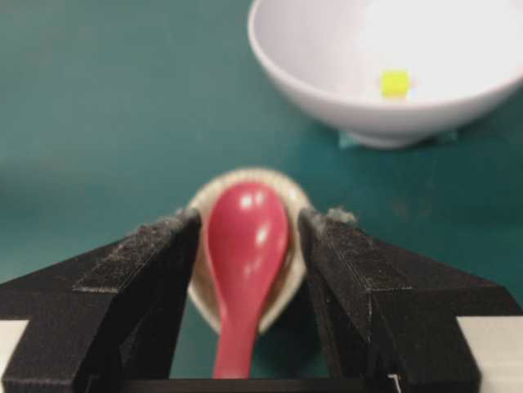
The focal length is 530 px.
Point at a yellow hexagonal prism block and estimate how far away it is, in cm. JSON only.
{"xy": [394, 82], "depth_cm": 31.0}
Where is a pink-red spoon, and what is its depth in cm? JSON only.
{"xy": [246, 237], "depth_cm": 25.2}
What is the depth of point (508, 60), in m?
0.279
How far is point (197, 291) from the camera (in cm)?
23.6
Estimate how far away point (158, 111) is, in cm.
35.6
